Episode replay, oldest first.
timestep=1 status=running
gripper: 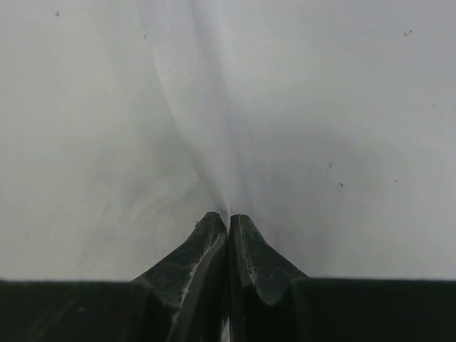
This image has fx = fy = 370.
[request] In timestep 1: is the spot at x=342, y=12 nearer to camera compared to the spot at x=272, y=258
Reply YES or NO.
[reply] NO
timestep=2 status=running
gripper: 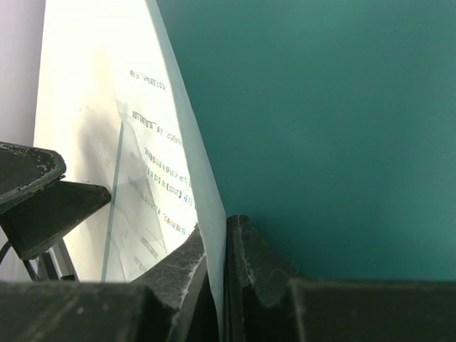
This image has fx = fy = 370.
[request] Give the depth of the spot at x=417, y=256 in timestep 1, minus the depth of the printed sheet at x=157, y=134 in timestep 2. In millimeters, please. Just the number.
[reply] -53
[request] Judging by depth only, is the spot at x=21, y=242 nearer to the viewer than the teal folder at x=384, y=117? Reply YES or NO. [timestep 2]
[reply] NO
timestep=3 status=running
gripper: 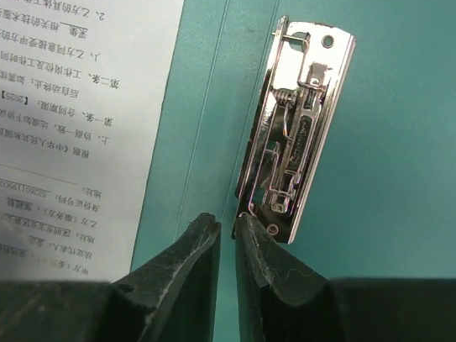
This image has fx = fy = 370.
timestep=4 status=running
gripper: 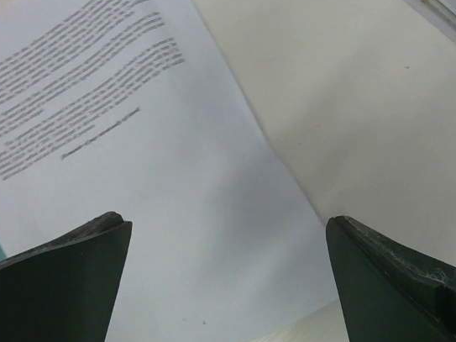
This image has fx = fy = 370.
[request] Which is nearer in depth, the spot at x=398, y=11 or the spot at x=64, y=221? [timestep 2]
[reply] spot at x=398, y=11
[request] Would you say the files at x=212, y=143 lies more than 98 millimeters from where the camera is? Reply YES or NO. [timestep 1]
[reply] YES
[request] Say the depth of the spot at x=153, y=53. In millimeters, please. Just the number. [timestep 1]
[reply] 146
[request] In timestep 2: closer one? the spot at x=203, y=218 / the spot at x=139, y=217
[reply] spot at x=203, y=218
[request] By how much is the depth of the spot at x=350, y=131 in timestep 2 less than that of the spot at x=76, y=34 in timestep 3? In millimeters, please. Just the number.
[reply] 49
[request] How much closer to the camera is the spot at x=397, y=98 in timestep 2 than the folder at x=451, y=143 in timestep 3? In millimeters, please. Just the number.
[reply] 61
